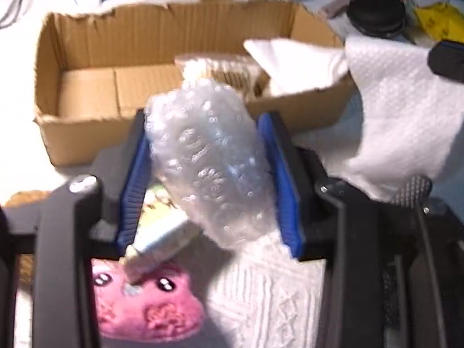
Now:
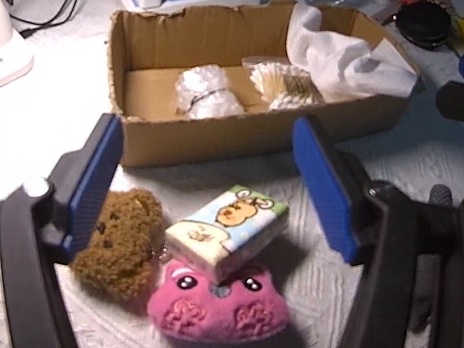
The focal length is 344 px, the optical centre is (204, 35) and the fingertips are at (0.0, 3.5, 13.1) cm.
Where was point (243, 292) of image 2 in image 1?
[155, 292]
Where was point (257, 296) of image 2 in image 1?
[169, 297]
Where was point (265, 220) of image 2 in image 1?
[177, 221]
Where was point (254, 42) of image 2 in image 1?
[188, 38]
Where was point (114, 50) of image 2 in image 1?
[42, 52]
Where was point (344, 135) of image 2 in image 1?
[291, 130]
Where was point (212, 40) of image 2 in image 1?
[144, 38]
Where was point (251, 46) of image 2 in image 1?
[185, 43]
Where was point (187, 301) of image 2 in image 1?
[101, 298]
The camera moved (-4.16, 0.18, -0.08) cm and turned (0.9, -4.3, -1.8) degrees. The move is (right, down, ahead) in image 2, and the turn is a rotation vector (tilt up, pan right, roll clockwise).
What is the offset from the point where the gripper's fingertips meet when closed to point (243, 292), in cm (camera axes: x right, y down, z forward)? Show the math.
Same point in image 1: (155, 292)
Lens distortion: too large to triangulate
Depth by eye ≈ 14.7 cm
Right of the camera ≈ 2.1 cm
Down from the camera ≈ 13.9 cm
Offset = (right, down, depth) - fingertips = (2.1, 13.9, 14.7) - (0.0, 3.5, 13.1) = (2.1, 10.4, 1.6) cm
If I closed now, would that point be between the fingertips? no
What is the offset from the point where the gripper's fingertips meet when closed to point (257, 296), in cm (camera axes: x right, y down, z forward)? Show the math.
Same point in image 1: (169, 297)
Lens distortion: too large to triangulate
Depth by eye ≈ 14.4 cm
Right of the camera ≈ 2.8 cm
Down from the camera ≈ 14.1 cm
Offset = (right, down, depth) - fingertips = (2.8, 14.1, 14.4) - (0.0, 3.5, 13.1) = (2.8, 10.6, 1.3) cm
If I closed now, would that point be between the fingertips? no
